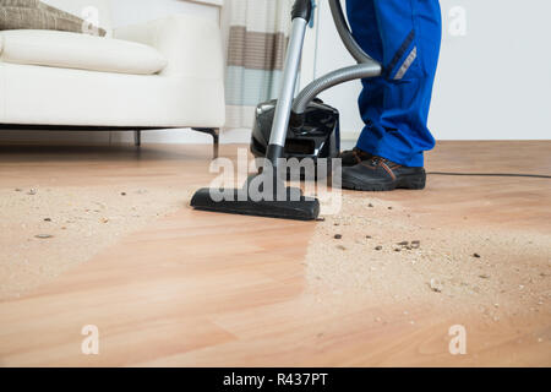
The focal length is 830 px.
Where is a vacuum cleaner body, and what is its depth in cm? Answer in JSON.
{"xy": [301, 135], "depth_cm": 242.6}
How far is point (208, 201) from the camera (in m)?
1.881
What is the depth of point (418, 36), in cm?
225.9
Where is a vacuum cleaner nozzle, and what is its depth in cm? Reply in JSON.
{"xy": [257, 202], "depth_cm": 185.7}
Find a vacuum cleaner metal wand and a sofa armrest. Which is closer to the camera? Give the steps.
Vacuum cleaner metal wand: at (287, 87), depth ≈ 192.5 cm
Sofa armrest: at (181, 44), depth ≈ 274.5 cm
Compare the depths: 192.5 < 274.5
Closer to the camera: vacuum cleaner metal wand
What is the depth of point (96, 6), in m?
3.065
